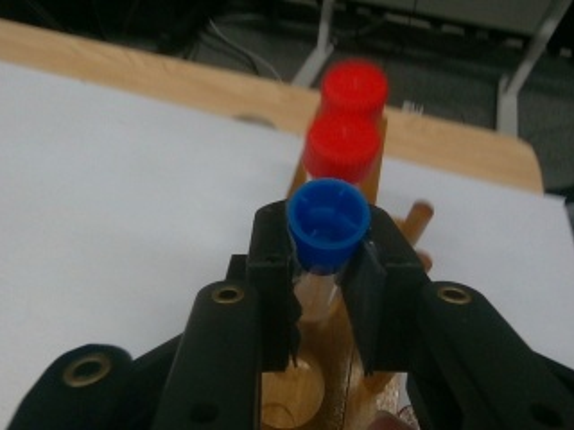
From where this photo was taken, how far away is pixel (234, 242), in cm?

About 24.1 cm.

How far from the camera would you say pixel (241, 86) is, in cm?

Roughly 38.7 cm.

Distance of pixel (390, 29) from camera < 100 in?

yes

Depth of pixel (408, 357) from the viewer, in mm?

Its depth is about 78 mm.

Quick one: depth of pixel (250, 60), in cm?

It's 161.0 cm away.

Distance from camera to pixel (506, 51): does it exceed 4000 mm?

no

